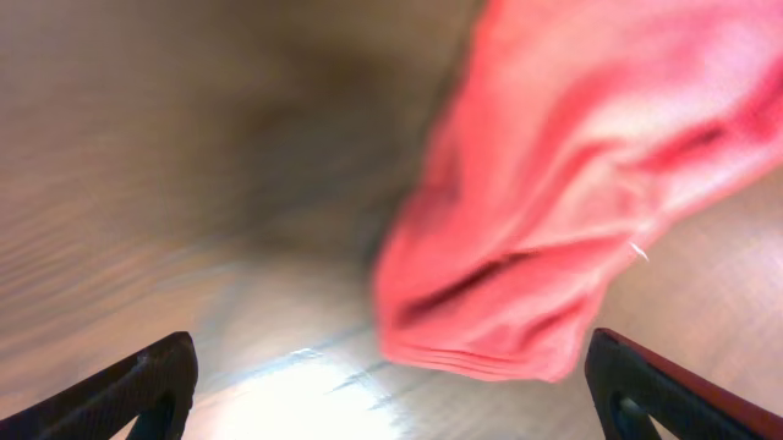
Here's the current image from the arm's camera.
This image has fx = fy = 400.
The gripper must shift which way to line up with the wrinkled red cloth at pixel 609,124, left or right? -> Relative to the end effector, the wrinkled red cloth at pixel 609,124 falls on the right.
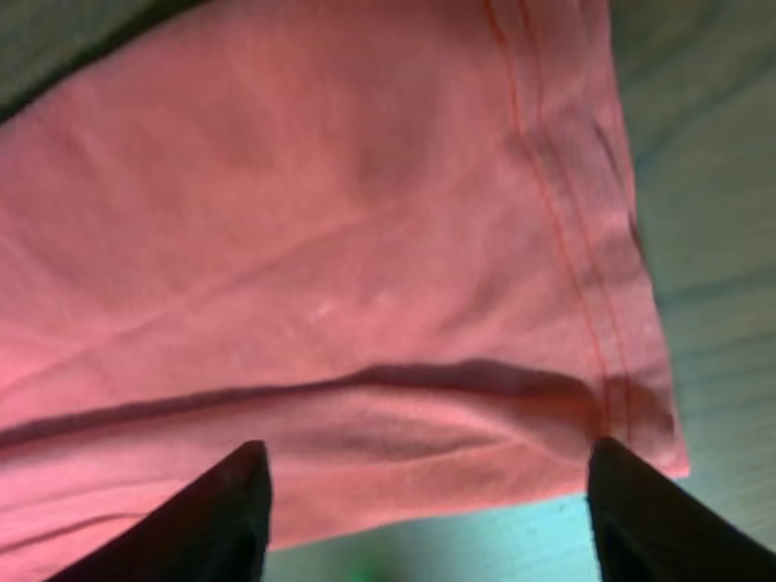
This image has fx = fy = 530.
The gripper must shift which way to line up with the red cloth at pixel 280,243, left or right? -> Relative to the end effector, the red cloth at pixel 280,243 falls on the left.
